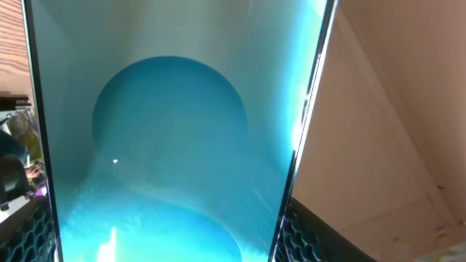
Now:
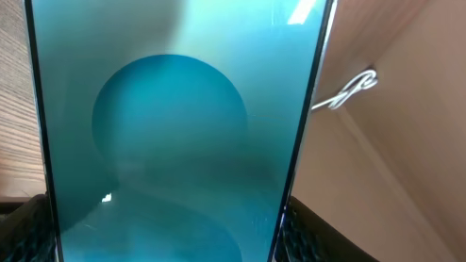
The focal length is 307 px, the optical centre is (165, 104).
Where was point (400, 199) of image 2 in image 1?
[370, 82]
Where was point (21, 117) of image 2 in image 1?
out of view
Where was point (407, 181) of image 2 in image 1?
[380, 64]
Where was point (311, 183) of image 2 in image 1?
hidden
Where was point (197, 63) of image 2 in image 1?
moved
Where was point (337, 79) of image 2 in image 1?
out of view
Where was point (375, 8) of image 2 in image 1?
out of view
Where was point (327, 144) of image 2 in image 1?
hidden
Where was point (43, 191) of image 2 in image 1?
[11, 83]
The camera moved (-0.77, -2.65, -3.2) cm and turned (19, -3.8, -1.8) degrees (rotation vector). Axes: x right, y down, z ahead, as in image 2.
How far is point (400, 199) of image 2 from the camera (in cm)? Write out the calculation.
In image 1: (370, 82)
Lens distortion: small
With the camera's turn undone = (370, 82) rotated by (-19, 3.8, 1.8) degrees = (408, 195)
Shift in x = 408 - 400 = 8 px, too small to triangulate
Estimated depth: about 78.0 cm
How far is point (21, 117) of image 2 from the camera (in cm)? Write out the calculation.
In image 1: out of view, so can't triangulate
Estimated depth: about 29.0 cm
